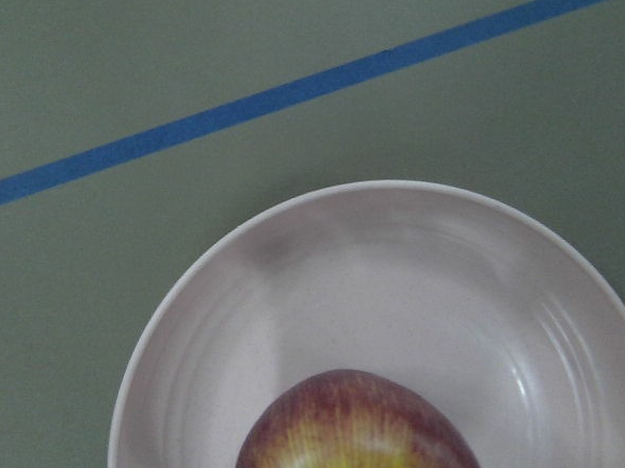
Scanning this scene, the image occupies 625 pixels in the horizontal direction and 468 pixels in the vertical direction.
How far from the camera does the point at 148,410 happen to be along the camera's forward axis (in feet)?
0.584

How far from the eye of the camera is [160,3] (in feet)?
0.686

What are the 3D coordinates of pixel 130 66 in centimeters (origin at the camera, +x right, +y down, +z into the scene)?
(-7.7, -7.1, 20.6)

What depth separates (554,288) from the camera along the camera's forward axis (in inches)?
7.45

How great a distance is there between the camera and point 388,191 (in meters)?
0.180

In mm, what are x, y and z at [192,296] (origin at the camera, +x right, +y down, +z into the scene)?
(-43, 23, 177)

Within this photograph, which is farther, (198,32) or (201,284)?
(198,32)

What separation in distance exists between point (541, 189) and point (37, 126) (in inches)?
8.35

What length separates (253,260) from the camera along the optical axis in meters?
0.184

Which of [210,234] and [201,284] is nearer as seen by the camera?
[201,284]

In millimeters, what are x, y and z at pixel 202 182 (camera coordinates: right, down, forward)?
(-46, -21, 204)

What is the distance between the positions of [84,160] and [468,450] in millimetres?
177

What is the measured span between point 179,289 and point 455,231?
10.5 cm

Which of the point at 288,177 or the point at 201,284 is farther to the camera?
the point at 288,177

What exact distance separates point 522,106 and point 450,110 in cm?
3.1

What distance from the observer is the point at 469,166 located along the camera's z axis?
210 millimetres

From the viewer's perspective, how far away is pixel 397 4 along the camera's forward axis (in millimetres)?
214

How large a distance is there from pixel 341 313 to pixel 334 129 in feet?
0.252

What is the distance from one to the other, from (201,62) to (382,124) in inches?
3.19

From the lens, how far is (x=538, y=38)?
0.708 ft

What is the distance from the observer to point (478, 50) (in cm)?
21.4
